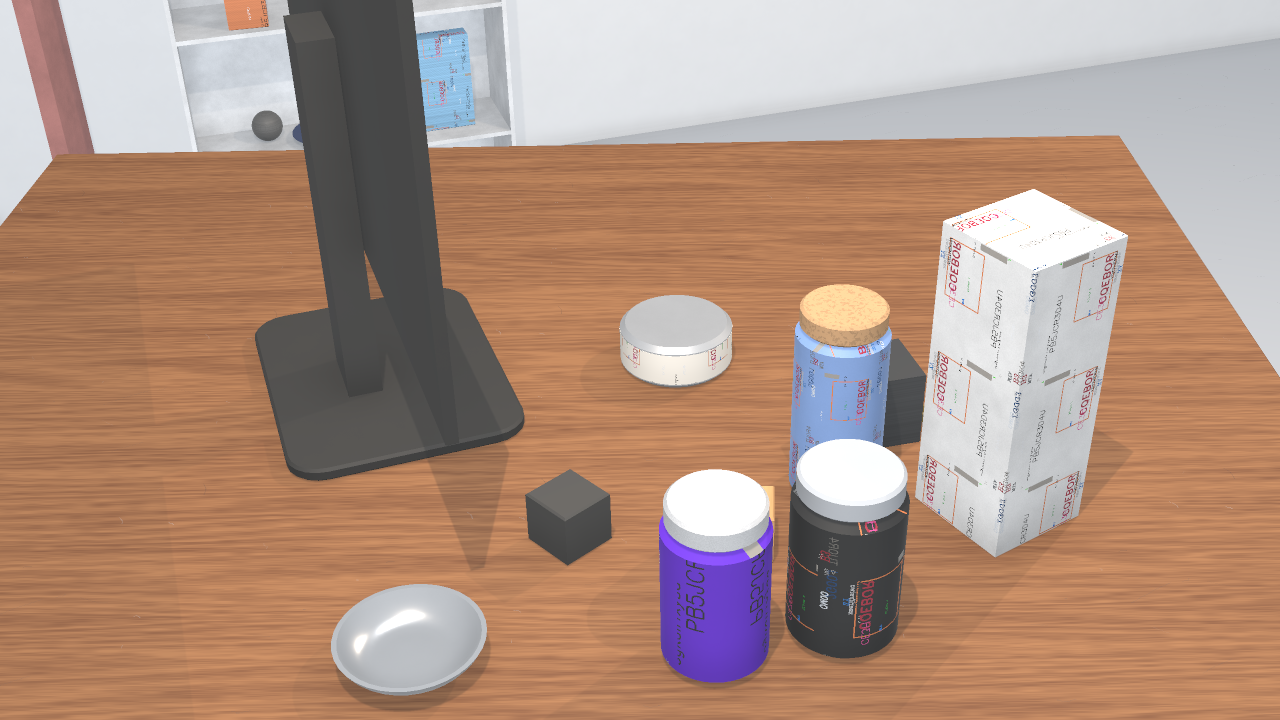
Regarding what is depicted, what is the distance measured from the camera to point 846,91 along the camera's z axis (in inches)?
137.86

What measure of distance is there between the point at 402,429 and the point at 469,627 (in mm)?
215

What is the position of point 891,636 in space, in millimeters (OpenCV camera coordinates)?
(146, 160, 854)

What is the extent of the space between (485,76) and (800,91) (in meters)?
0.887

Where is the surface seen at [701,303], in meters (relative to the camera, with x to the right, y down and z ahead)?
(0.047, -0.043, 1.130)

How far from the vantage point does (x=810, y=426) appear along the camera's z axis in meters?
0.939

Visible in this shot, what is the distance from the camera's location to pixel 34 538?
0.961 meters

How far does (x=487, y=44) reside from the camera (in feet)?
9.365

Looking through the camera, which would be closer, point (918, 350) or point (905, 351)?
point (905, 351)

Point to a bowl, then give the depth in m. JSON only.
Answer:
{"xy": [409, 639], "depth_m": 0.869}

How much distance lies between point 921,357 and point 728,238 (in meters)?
0.241

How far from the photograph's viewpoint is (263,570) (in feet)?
3.051

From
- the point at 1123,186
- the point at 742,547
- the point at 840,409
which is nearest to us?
the point at 742,547

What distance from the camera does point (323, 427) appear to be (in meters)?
1.044

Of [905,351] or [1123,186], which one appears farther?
[1123,186]

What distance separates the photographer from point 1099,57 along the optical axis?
3676 mm

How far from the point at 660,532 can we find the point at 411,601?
0.175 m

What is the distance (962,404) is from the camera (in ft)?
2.971
